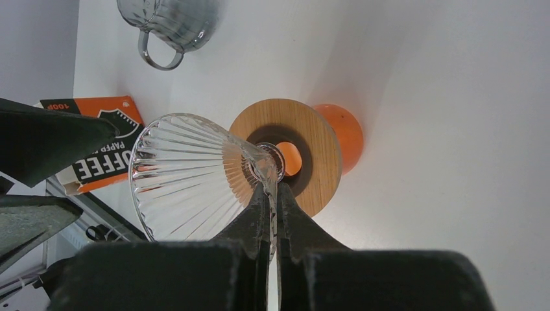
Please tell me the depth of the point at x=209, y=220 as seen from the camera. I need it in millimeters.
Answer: Approximately 177 millimetres
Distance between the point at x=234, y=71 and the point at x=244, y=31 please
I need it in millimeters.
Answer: Approximately 54 millimetres
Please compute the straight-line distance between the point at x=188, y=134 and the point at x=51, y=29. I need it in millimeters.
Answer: Approximately 608 millimetres
